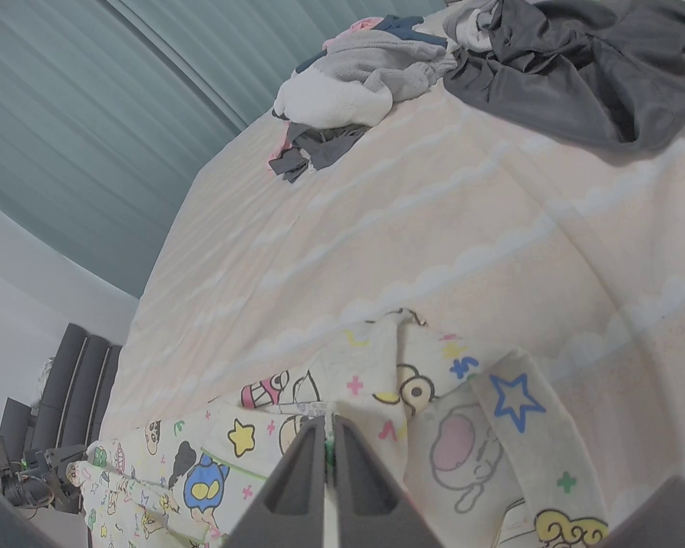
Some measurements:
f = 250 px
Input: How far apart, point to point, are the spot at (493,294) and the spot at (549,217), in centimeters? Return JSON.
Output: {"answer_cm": 6.5}
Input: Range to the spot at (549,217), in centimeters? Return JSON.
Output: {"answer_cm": 13.1}
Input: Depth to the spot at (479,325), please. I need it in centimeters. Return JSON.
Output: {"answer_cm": 12.5}
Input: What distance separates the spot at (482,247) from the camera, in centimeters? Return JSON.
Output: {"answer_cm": 14.8}
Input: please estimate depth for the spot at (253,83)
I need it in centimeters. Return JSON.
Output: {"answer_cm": 102.5}
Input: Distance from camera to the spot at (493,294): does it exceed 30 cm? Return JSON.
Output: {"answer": false}
